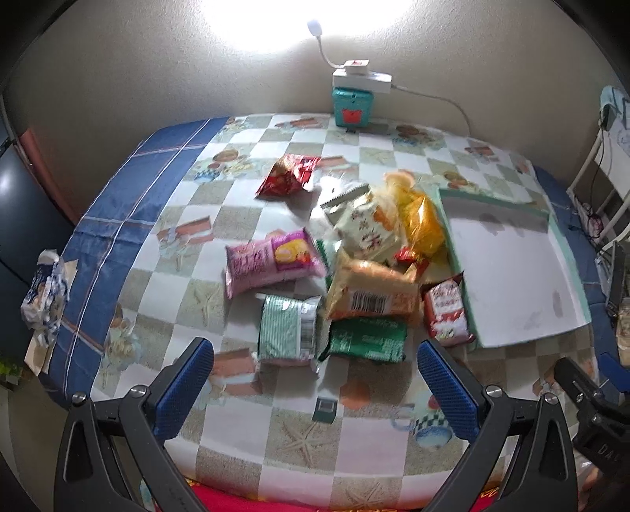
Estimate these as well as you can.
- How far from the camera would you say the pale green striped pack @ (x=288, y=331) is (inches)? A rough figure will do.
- ~9 inches
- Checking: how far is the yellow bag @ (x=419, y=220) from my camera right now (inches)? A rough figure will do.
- ~11 inches
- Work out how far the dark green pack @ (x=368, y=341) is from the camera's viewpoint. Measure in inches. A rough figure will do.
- ~8 inches
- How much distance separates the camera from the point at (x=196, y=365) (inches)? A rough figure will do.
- ~4 inches
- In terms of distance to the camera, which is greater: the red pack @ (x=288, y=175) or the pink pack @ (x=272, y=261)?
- The red pack
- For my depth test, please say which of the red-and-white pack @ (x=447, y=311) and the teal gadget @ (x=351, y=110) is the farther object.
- The teal gadget
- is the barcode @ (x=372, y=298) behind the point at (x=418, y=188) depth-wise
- No
